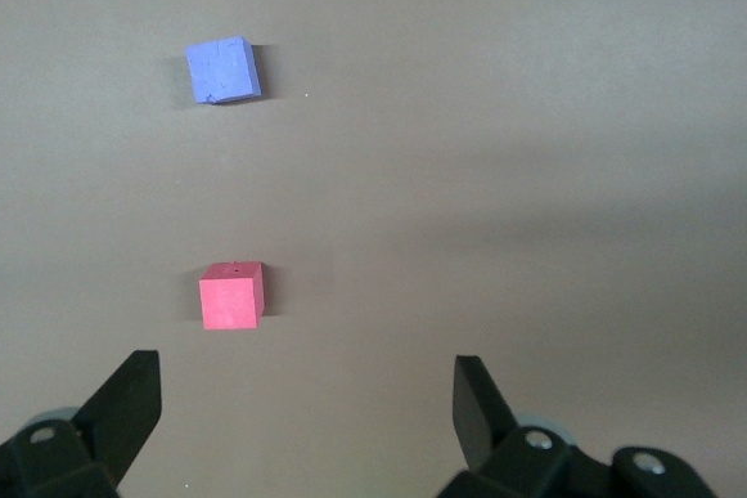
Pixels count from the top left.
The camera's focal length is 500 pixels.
If the camera image were accidentally flipped horizontally twice, which side of the gripper would the pinkish-red cube at (230, 286) be on, right or left?
A) right
B) left
B
Would nudging the pinkish-red cube at (230, 286) a little to the left in the camera's view make the gap between the pinkish-red cube at (230, 286) and the gripper larger or smaller?
A) smaller
B) larger
B
